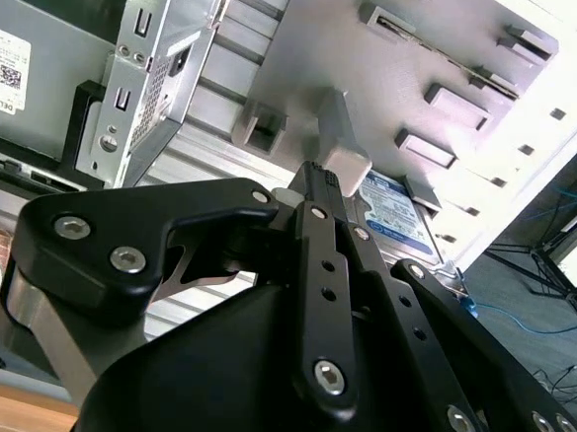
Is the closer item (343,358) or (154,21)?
(343,358)

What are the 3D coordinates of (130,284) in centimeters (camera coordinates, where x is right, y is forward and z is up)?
(-2.8, 7.0, -1.2)

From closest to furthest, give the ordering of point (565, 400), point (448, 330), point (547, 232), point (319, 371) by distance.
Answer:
1. point (319, 371)
2. point (448, 330)
3. point (547, 232)
4. point (565, 400)

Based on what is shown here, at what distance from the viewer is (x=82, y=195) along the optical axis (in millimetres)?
84

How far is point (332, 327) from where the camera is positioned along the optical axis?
0.075 m

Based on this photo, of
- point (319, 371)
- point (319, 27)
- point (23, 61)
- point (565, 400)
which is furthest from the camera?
point (565, 400)

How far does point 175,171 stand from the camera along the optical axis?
402 mm

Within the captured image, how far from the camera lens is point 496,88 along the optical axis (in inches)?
12.52

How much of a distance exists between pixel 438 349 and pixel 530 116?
0.356 metres

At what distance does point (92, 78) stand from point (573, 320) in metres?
1.957

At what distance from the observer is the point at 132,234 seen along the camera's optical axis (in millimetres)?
81

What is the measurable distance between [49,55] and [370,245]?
183 millimetres

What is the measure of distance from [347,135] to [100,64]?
144mm

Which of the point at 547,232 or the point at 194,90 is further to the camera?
the point at 547,232

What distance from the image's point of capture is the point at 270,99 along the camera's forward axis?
0.353m

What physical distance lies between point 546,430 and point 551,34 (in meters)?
0.352

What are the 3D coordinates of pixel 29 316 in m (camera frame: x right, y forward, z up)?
(-0.053, 0.079, -0.021)

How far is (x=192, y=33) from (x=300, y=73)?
0.129 metres

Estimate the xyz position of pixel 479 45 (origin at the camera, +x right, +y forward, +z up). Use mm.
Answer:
(159, 321, 142)

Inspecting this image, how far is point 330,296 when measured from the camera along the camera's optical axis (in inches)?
3.41

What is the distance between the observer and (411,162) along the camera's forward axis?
1.243ft

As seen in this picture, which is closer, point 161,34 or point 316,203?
point 316,203

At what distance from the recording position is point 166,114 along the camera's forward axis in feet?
1.146
